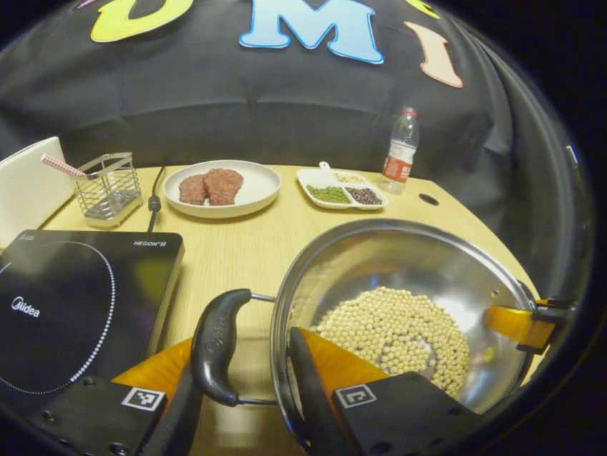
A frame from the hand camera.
Prompt: which one is more distant the surface at (254,81) or the surface at (215,152)
Response: The surface at (215,152).

Prompt: So how far away from us is the surface at (410,324) in this picture?
Response: About 8.3 inches.

Prompt: Tell me if the surface at (133,95) is farther away than the surface at (81,257). (yes/no)
Response: Yes.

Prompt: I'd like the distance from the camera to the surface at (186,317).
Response: About 7.1 inches.

Prompt: The surface at (81,218) is how far from the camera?
Response: About 10.8 inches.

Prompt: The surface at (215,152) to the surface at (410,324), how far?
Response: About 21.4 inches.

Prompt: dist the surface at (133,95) to the surface at (254,81)?
Response: About 11.6 inches.

